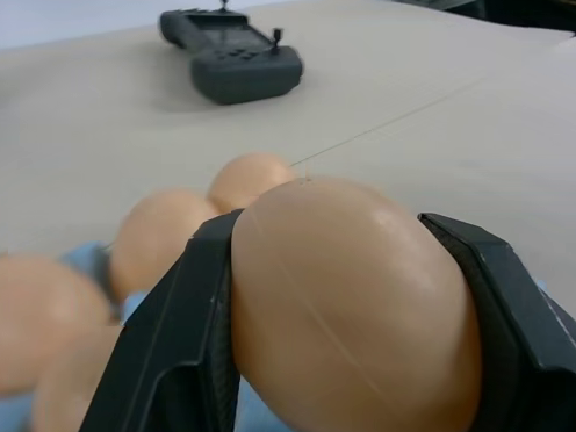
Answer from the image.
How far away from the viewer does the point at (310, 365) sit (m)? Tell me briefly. About 0.067 meters from the camera.
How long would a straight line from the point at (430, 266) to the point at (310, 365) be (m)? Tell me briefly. 0.023 meters or so.
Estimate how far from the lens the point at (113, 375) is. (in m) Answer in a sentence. That's 0.062 meters.
